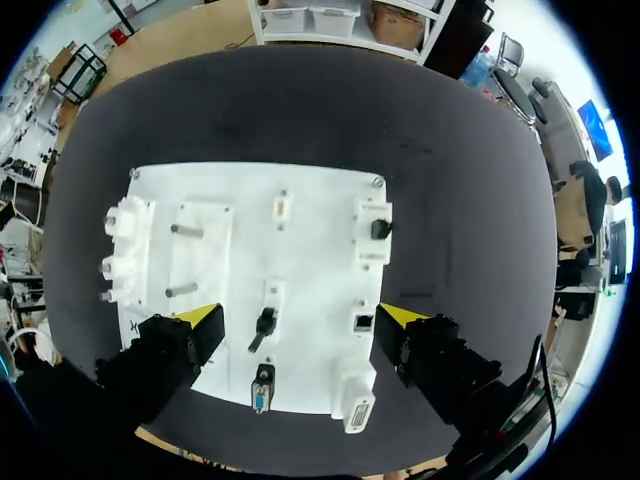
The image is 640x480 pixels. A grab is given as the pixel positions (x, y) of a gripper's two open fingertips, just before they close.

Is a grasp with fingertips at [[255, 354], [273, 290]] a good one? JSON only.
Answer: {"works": true}

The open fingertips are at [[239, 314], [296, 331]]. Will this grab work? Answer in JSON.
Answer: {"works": true}

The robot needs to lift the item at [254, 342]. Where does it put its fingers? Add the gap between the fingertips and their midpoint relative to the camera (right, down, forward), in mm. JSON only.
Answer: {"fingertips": [[247, 319], [288, 328]], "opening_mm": 33, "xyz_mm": [-32, 71, 153]}

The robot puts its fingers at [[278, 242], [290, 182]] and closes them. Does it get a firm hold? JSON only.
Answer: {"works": true}

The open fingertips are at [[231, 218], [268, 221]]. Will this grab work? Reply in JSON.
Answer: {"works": false, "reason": "misses"}

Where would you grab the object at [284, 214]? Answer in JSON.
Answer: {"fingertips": [[264, 210], [303, 212]]}

